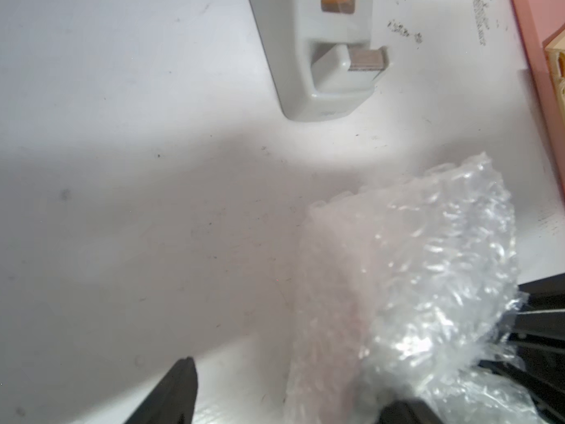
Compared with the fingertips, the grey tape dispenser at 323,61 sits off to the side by 20 millimetres right.
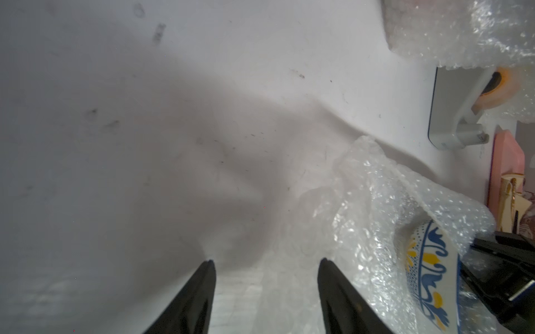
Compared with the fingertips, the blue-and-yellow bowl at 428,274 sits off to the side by 142 millimetres right.
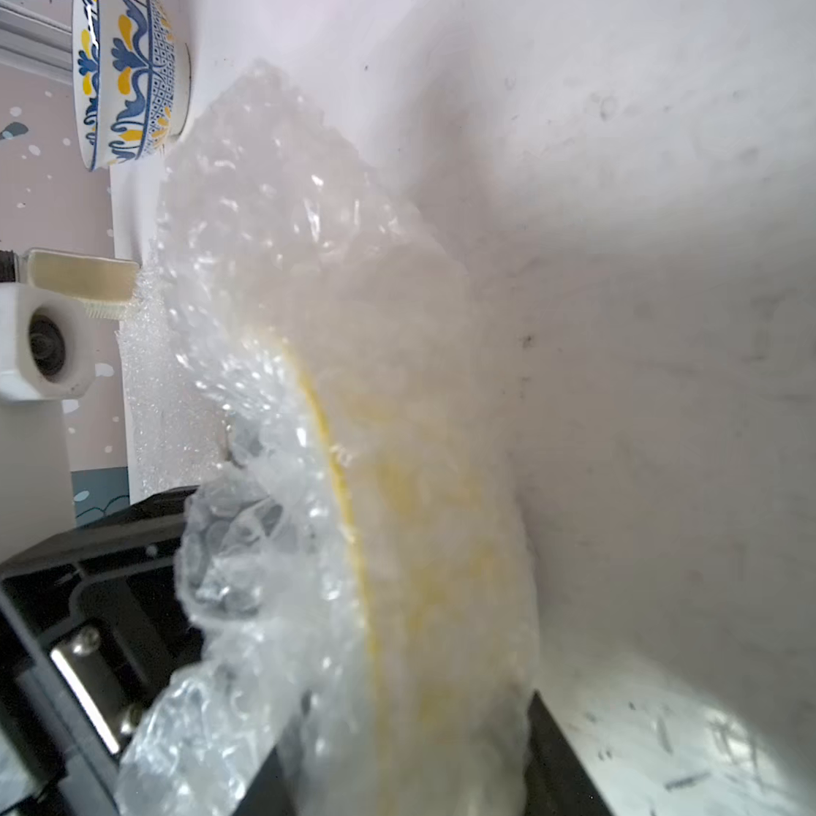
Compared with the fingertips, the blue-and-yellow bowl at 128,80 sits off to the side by 170 millimetres left.
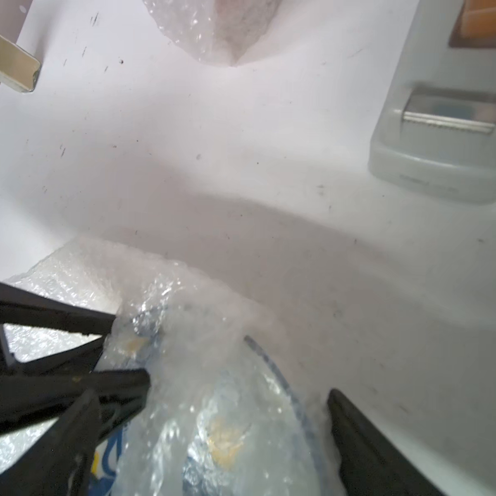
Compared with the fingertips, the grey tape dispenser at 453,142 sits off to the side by 80 millimetres right.
